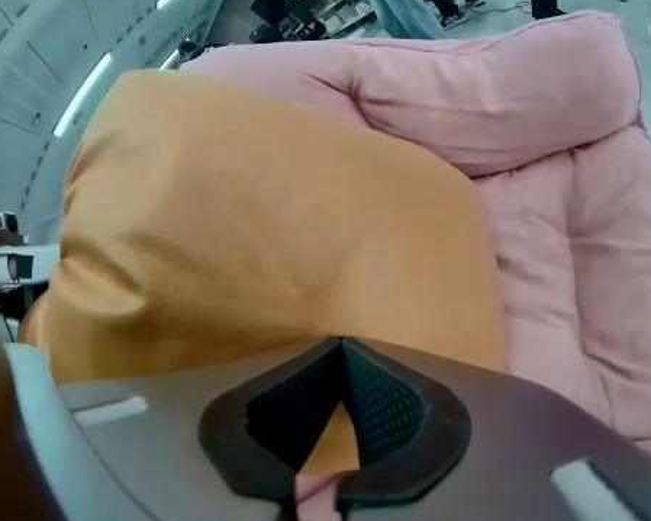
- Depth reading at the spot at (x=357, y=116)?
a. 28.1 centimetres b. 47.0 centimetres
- a
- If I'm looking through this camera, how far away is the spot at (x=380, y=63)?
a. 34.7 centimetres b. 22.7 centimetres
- b
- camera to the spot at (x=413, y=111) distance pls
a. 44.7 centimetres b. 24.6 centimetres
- b
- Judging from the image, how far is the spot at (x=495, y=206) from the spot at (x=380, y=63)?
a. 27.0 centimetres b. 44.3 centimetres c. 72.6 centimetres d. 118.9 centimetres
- a
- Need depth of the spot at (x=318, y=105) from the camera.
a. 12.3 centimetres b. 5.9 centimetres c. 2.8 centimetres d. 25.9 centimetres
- d
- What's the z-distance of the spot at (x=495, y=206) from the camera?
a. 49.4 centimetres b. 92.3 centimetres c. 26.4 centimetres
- c
